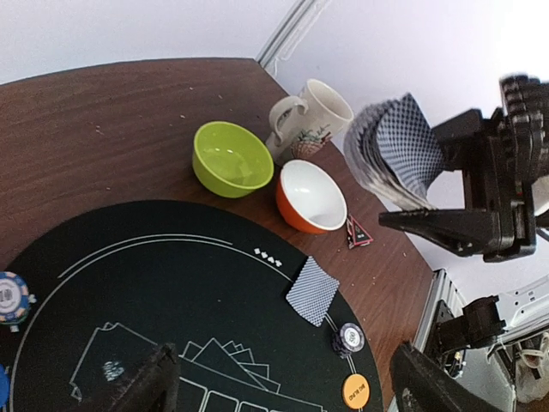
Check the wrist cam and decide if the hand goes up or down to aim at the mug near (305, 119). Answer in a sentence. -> Nudge it up.
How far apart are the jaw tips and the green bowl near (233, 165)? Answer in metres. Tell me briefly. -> Approximately 0.341 meters.
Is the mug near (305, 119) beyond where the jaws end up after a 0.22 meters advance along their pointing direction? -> yes
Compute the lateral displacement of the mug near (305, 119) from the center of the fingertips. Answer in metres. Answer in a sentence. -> It comes to 0.027 meters right.
